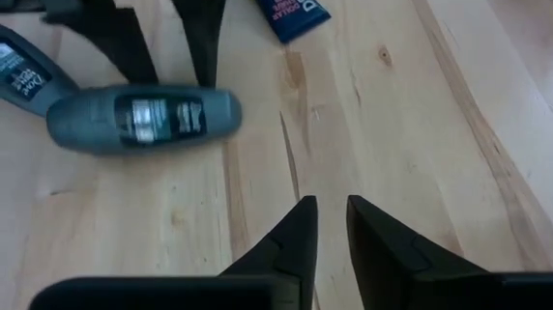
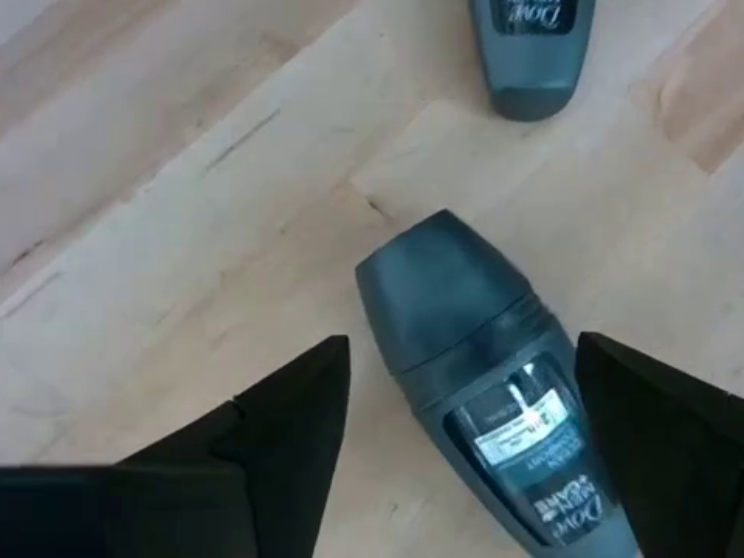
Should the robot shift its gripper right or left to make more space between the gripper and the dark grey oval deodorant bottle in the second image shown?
Left
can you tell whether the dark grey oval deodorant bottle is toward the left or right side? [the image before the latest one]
Left
